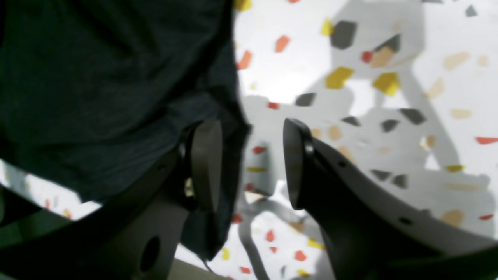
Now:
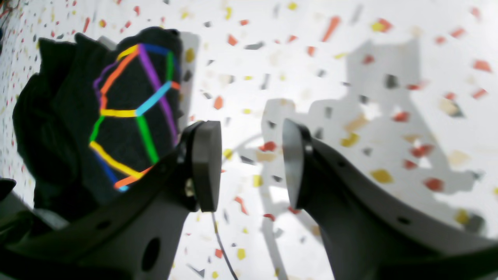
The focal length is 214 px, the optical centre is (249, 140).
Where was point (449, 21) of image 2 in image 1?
out of view
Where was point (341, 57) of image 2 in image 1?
out of view
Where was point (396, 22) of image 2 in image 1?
out of view
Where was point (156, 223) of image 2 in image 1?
on the gripper
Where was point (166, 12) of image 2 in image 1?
out of view
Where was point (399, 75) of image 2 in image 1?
out of view
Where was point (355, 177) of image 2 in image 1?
on the gripper
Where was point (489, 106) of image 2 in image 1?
out of view
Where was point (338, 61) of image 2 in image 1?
out of view
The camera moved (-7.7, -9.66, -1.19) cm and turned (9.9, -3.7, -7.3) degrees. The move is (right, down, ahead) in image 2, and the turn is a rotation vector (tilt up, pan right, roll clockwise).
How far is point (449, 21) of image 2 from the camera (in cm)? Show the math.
Same point in image 1: out of view, so can't triangulate
Depth ≈ 13.1 cm
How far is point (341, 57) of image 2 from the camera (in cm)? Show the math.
Same point in image 1: out of view, so can't triangulate
Depth ≈ 15.7 cm
